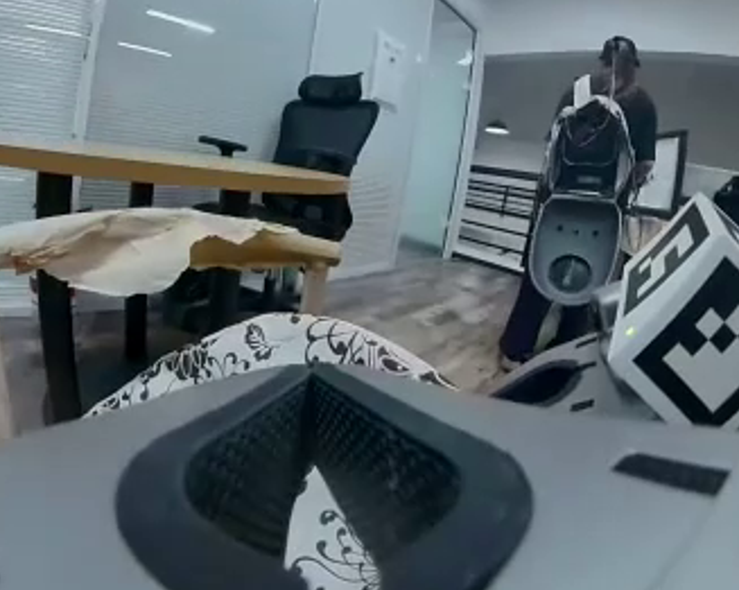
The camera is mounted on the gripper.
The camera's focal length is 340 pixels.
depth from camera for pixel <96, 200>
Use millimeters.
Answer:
1009 mm
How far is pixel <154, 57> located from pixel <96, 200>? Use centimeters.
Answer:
63.9 cm
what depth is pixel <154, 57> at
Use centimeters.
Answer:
94.8 cm
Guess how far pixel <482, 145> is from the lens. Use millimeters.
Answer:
3328 mm
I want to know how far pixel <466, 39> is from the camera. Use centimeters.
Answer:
252.5 cm
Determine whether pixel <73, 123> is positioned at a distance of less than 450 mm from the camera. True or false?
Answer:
false
